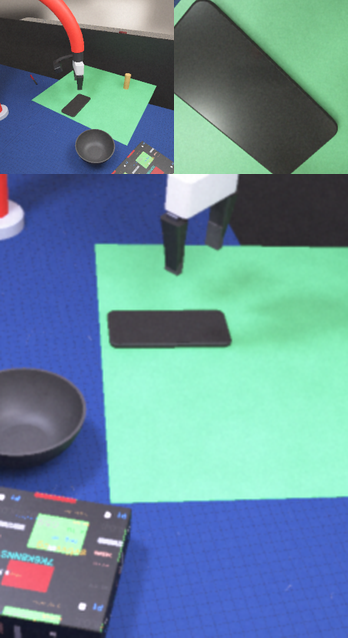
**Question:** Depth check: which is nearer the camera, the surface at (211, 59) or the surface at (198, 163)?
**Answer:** the surface at (211, 59)

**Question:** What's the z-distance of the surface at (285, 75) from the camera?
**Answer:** around 18.4 cm

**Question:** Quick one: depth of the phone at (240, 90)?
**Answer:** around 18.8 cm

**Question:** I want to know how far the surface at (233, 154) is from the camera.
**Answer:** around 21.2 cm

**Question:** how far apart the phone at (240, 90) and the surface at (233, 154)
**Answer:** around 6.2 cm

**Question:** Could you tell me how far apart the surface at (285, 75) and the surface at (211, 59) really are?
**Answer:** around 5.6 cm

